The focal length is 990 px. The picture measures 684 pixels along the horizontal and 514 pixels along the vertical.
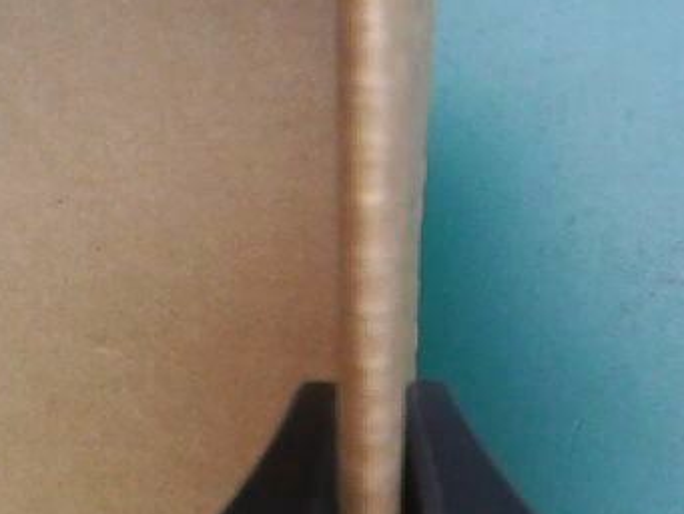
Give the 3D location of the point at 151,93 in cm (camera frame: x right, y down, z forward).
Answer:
(-3.6, -3.1, 18.5)

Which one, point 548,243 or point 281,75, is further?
point 548,243

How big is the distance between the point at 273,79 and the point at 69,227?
0.160 ft

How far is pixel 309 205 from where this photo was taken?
186 millimetres

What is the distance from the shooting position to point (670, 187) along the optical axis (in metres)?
0.30

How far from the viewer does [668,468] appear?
30.1 cm

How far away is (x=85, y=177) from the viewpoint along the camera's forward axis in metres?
0.19

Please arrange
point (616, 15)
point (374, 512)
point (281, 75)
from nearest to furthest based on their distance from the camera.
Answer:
1. point (374, 512)
2. point (281, 75)
3. point (616, 15)

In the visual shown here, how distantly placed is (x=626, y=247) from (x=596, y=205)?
0.02m

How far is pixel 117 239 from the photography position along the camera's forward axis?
190 mm

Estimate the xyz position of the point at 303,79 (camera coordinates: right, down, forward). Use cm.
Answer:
(-0.7, -3.3, 18.2)

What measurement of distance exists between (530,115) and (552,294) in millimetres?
57

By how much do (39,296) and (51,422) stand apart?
2.5cm

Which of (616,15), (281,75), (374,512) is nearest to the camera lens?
(374,512)

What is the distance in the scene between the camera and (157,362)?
0.19 metres

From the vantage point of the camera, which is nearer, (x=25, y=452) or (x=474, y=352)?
(x=25, y=452)

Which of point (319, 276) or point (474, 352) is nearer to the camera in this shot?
point (319, 276)

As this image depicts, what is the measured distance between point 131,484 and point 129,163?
0.206ft

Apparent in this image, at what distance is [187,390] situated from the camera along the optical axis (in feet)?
0.64

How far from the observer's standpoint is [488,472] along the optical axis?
0.10 m

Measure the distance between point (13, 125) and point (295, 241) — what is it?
2.29 inches

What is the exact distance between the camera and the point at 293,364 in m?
0.19

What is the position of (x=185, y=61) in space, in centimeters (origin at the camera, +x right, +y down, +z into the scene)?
(-2.9, -3.7, 18.4)
